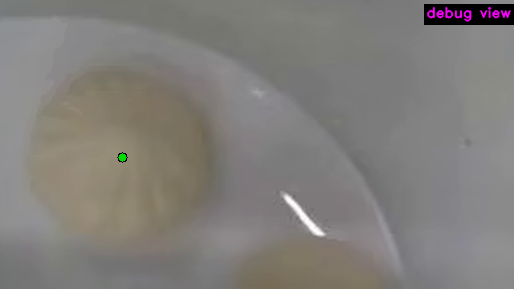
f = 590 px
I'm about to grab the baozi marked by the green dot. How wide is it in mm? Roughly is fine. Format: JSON {"result_mm": 84}
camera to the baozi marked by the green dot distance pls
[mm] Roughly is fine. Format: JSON {"result_mm": 281}
